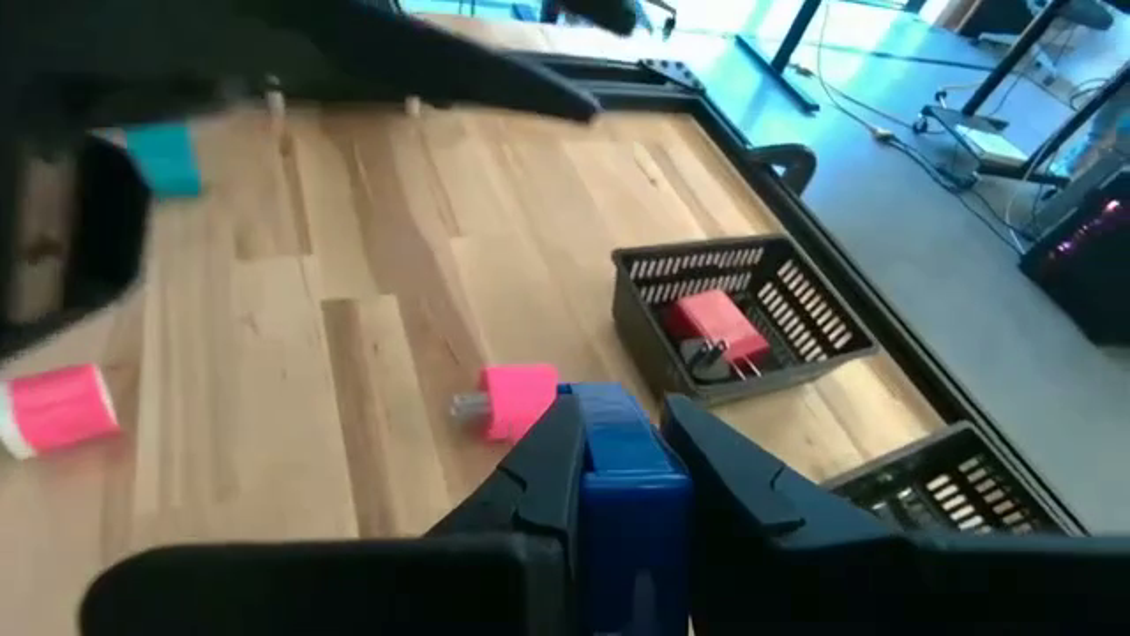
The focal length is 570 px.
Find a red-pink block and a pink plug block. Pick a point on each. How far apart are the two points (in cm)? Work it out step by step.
Red-pink block: pixel (57, 407), depth ~ 23.8 cm
Pink plug block: pixel (519, 386), depth ~ 30.3 cm
Difference across the image ~ 18.9 cm
Depth difference = 30.3 - 23.8 = 6.5 cm
Straight-line distance = sqrt(difference across the image**2 + depth difference**2) = sqrt(18.9**2 + 6.5**2) = 20.0 cm
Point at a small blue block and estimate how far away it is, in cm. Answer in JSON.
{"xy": [159, 143], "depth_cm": 35.2}
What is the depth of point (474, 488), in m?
0.296
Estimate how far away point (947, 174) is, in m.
2.878
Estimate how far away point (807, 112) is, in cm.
298.5
